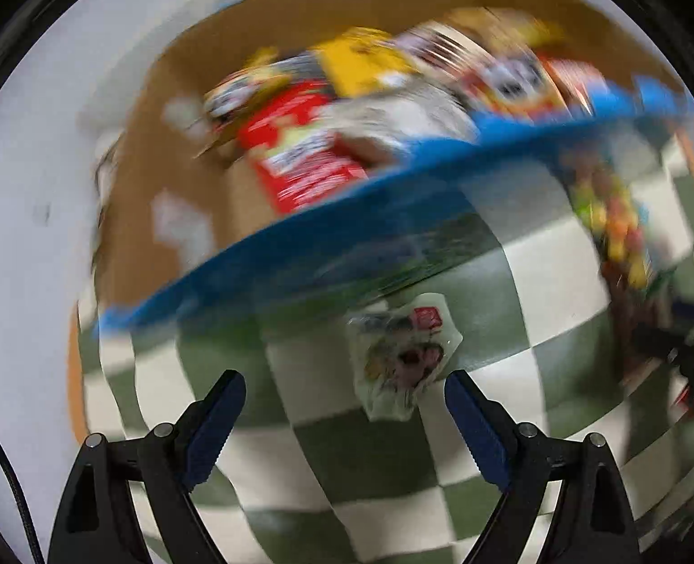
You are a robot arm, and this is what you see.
Operator: Point column 134, row 256 is how far from the camera? Reply in plain English.
Robot: Point column 134, row 256 sits about 3.4 in away.
Operator: i need the depth for the small pale sachet near column 401, row 359
Reply in plain English.
Robot: Around 6.0 in.
Operator: Estimate the camera's range to the box near column 297, row 242. Reply in plain English.
Robot: Somewhere near 2.7 in.
Operator: Give me the range from the camera to point column 140, row 265. Reply in plain English.
Robot: It's about 3.5 in away.
Operator: Along the viewing direction, how far away is point column 401, row 215? Reply in plain English.
Robot: The depth is 2.9 in.
Operator: Tell me the distance from the viewpoint to point column 386, row 233. Reply in plain English.
Robot: It's about 3.3 in away.
